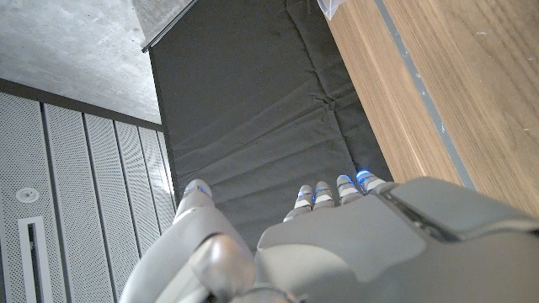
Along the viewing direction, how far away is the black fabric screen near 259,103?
roughly 0.740 m
